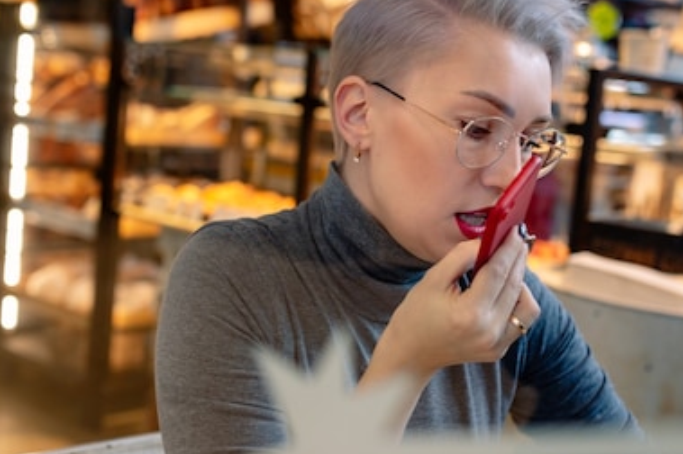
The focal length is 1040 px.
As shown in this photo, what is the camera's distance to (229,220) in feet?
3.41

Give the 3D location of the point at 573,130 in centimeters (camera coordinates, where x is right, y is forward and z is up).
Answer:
(55, 242, 23)

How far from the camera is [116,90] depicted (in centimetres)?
335

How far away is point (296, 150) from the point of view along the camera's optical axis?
293cm

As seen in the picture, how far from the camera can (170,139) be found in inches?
133

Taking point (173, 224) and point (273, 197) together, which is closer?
point (173, 224)

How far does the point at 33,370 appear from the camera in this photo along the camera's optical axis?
2.27 m

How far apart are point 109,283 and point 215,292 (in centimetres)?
187

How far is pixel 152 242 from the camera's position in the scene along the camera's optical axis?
267 cm

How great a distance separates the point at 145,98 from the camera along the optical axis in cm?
346

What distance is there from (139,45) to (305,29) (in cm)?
136

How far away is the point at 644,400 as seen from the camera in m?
1.24

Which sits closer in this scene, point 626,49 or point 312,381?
point 312,381

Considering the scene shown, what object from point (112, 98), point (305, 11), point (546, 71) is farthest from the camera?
point (305, 11)

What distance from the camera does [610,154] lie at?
2695 mm

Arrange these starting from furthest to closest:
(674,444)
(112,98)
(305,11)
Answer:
(305,11), (112,98), (674,444)

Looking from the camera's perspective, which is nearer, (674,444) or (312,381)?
(312,381)

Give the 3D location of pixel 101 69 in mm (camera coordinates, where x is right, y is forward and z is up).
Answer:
(-804, 3488, 530)

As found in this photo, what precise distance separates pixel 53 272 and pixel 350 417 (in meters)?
2.15

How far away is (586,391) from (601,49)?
3.08 m

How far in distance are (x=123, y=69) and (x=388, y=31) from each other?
2.54 metres

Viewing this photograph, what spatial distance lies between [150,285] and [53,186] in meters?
1.00

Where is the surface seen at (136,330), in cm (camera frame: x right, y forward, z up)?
(-52, 265, -26)
